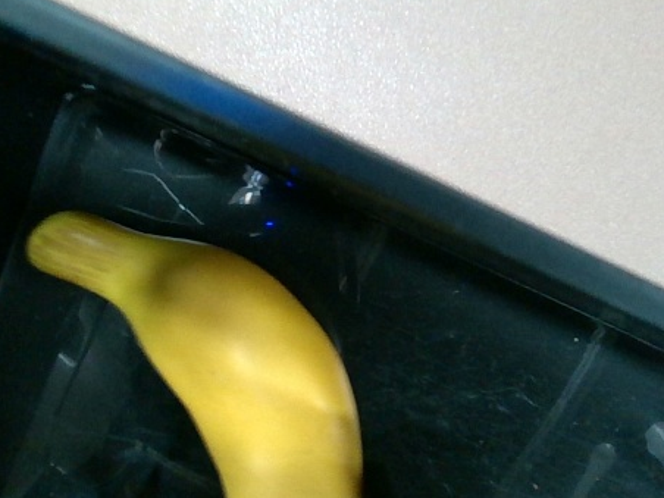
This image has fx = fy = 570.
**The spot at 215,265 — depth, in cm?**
12.9 cm.

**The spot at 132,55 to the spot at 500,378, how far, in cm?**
13.4 cm.

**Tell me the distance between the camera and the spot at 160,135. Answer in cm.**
14.8 cm.

